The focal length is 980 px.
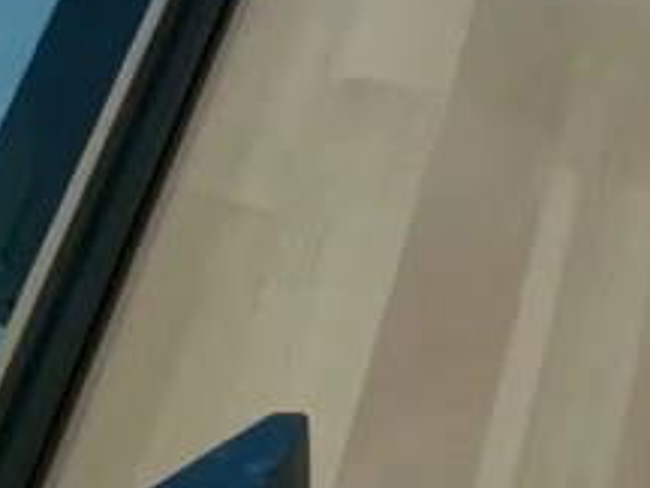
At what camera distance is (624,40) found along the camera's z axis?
430 millimetres

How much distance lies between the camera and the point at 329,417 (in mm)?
368

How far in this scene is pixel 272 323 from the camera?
39.0 cm

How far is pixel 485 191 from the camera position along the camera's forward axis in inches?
16.08

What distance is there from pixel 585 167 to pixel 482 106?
0.175 feet

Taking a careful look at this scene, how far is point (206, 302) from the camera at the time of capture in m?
0.40

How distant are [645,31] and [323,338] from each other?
7.96 inches

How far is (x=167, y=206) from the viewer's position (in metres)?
0.42

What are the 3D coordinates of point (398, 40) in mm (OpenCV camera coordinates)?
(35, -92, 448)

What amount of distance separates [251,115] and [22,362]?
0.477 feet

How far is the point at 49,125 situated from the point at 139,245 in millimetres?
566

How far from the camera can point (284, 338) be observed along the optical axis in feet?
1.27

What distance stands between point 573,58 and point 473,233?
9.8 cm

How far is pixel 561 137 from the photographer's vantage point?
1.367ft

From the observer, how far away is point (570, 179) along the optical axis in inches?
16.00

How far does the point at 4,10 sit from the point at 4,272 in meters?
0.82

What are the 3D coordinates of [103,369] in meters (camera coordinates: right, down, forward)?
(-0.085, 0.049, 0.388)

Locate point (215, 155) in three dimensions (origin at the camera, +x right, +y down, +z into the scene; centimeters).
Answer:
(-4.6, -3.8, 42.9)
